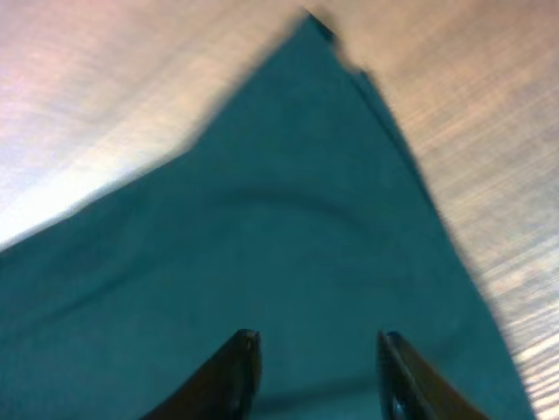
Operator: teleop check: sideways distance from claw to the fabric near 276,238?
A: right: 2.7 centimetres B: left: 2.7 centimetres
Robot: B: left: 2.7 centimetres
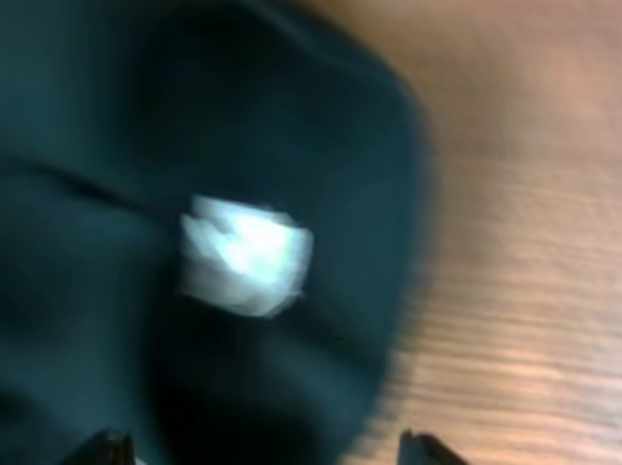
Operator: teleop check: sideways distance from claw to the fabric near 59,79?
A: right: 7.1 centimetres B: left: 7.1 centimetres
Robot: B: left: 7.1 centimetres
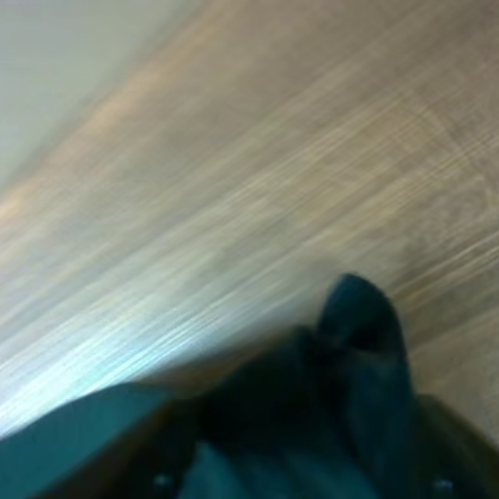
Operator: teleop check: sideways distance from claw to the fabric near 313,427?
Robot: Right: 0.5 centimetres.
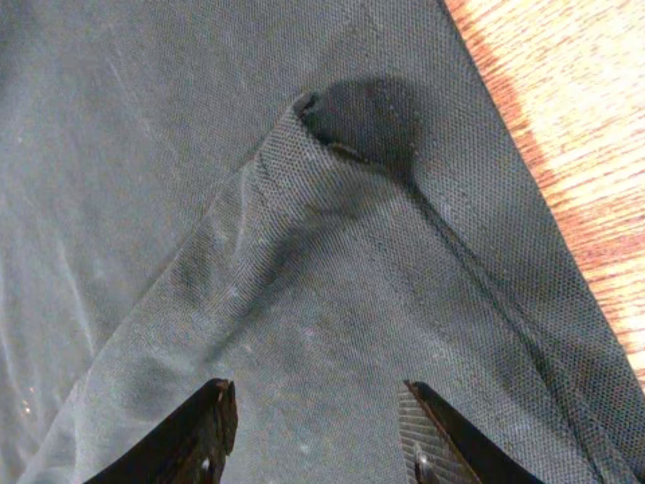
Operator: teleop check: sideways distance from claw to the fabric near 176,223?
A: left: 5.1 centimetres B: right: 5.1 centimetres
Robot: A: left: 5.1 centimetres
